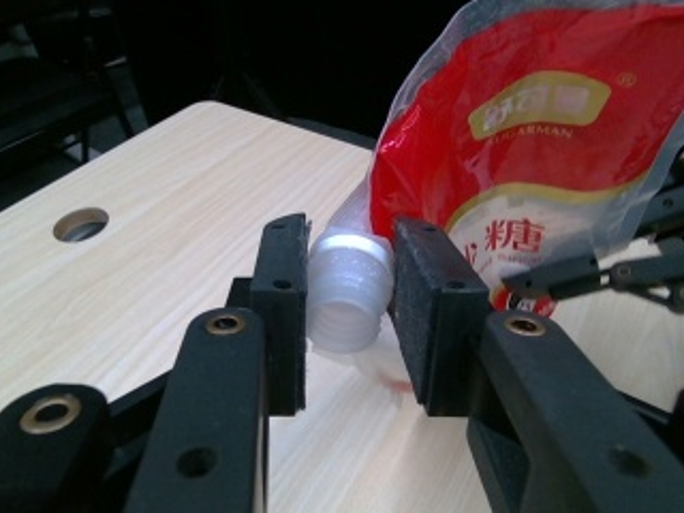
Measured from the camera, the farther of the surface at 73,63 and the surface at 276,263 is the surface at 73,63.
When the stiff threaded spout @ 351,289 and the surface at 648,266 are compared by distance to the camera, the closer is the stiff threaded spout @ 351,289.
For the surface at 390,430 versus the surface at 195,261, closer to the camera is the surface at 390,430.
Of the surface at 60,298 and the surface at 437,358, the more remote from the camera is the surface at 60,298.
